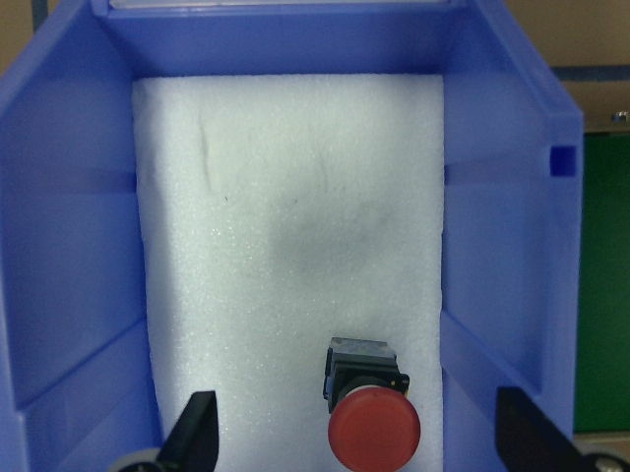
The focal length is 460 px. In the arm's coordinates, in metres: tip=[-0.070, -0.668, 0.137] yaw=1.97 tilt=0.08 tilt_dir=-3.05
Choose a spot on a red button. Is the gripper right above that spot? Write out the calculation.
Red button: at (375, 423)
Going straight down, the gripper lands at: (338, 341)
Error right in the picture ≈ 0.012 m
Error up in the picture ≈ -0.019 m
Picture right, in the arm's axes = (cos(yaw), sin(yaw)) = (cos(1.97), sin(1.97)) = (-0.389, 0.921)
Picture up, in the arm's axes = (-sin(yaw), cos(yaw)) = (-0.921, -0.389)
Move = error right × picture right + error up × picture up = 0.012 × (-0.389, 0.921) + (-0.019) × (-0.921, -0.389) = (0.013, 0.018) m
New position = tip + move = (-0.070, -0.668) + (0.013, 0.018) = (-0.057, -0.650) m
Distance to move = √(0.013² + 0.018²) = 0.022 m
Lined up (within 0.02 m)? 0.022 ≥ 0.02, so no
